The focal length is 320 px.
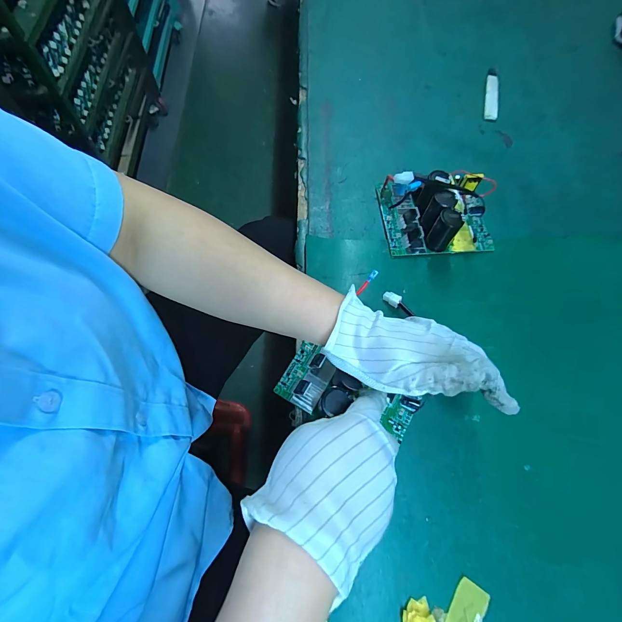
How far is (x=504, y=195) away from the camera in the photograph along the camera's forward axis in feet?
1.61

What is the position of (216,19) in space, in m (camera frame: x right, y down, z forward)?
(-0.597, -1.849, 2.058)

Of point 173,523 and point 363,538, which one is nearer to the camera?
point 363,538

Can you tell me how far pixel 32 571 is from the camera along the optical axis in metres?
0.15

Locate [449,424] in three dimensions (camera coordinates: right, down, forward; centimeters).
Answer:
(14.3, 11.7, 33.6)

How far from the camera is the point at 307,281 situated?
0.28 metres

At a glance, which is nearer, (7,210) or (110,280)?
(7,210)

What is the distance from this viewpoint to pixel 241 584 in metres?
0.16

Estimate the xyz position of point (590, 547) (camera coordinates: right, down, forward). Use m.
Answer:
(0.259, 0.219, 0.301)

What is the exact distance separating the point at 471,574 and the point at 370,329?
24.4cm

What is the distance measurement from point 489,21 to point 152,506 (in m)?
1.01

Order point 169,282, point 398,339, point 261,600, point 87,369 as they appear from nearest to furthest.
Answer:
point 261,600, point 87,369, point 398,339, point 169,282

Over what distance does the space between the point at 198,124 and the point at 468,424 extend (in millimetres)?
1972

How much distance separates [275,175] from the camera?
1679 millimetres

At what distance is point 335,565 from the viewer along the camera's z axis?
169 millimetres

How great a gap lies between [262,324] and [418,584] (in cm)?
26.9

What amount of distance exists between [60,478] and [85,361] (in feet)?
0.22

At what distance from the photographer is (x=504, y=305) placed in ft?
1.33

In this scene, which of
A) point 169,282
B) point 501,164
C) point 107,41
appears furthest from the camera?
point 107,41

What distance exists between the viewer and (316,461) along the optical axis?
199 mm

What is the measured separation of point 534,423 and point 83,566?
15.83 inches

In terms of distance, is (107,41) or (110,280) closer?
(110,280)

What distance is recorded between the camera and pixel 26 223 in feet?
0.66
